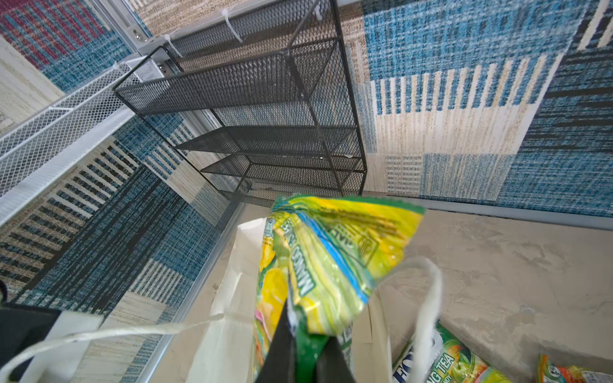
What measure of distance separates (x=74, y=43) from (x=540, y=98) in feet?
2.34

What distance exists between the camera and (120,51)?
0.42m

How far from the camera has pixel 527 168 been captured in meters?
0.35

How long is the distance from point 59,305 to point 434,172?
71.7 cm

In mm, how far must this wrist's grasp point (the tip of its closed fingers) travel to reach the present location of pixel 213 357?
125

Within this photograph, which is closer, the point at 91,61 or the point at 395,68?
the point at 395,68

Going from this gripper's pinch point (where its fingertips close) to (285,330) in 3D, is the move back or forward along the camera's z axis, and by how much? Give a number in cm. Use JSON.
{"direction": "back", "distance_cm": 2.3}

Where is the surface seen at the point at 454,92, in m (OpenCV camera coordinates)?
(0.221, -0.131, 0.314)

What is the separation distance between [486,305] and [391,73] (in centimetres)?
35.9

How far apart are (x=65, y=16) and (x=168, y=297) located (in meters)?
0.55

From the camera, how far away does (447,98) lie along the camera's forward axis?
32.3cm

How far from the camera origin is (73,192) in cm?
37.8

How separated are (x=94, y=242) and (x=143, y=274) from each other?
122mm

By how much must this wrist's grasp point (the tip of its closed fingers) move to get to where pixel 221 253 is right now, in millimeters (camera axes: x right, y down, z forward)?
(-212, 107, 466)

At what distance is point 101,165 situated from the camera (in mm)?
406

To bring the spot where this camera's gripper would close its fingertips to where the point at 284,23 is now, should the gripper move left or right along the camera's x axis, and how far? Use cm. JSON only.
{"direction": "left", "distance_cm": 2.3}

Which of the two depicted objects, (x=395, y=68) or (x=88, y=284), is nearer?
(x=395, y=68)

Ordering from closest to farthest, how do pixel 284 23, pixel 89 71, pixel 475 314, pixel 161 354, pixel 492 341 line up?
1. pixel 284 23
2. pixel 492 341
3. pixel 475 314
4. pixel 89 71
5. pixel 161 354

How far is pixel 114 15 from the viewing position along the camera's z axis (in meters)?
0.39

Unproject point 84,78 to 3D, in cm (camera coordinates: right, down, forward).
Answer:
(-38.4, -18.3, 37.9)

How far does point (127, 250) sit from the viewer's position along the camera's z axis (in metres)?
0.45

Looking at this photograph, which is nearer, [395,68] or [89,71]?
[395,68]

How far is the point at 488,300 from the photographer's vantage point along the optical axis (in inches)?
12.97

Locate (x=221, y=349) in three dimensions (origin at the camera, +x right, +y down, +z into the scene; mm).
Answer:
(-65, 121, 173)

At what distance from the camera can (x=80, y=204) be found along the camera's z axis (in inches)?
15.17

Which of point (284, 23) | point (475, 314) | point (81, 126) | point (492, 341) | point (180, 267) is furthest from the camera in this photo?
point (180, 267)

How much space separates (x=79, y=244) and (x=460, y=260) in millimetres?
676
